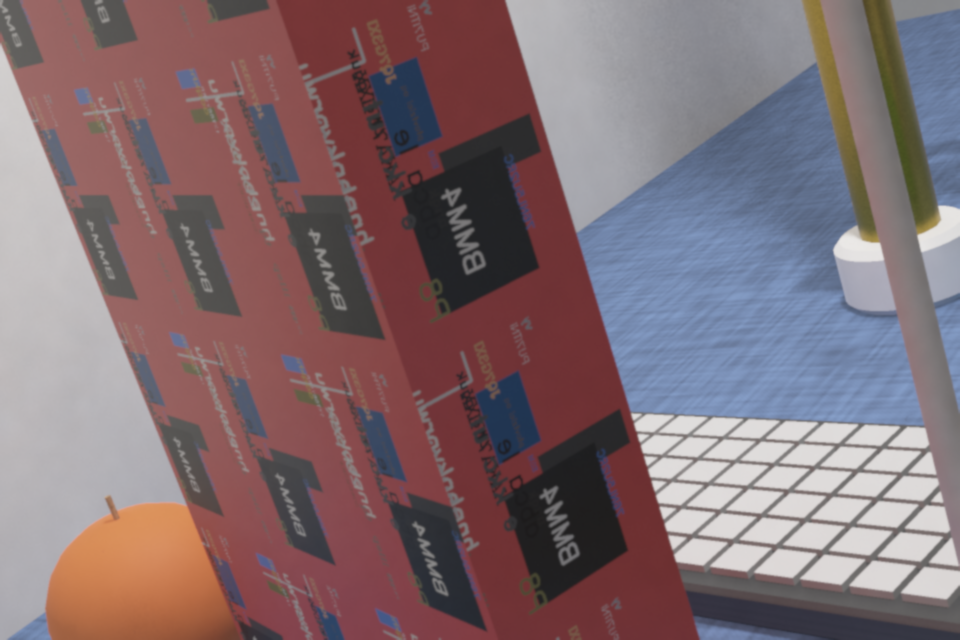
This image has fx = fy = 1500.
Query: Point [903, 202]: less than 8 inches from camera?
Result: no
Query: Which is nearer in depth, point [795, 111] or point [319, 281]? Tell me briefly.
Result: Point [319, 281] is closer.
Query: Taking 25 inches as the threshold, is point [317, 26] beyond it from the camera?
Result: no
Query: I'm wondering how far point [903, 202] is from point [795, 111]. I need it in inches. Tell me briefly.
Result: Approximately 35.2 inches.
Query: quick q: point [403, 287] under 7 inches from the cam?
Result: no
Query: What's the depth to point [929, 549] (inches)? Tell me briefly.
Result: About 19.6 inches.
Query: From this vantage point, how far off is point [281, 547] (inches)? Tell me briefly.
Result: I'd estimate 17.8 inches.
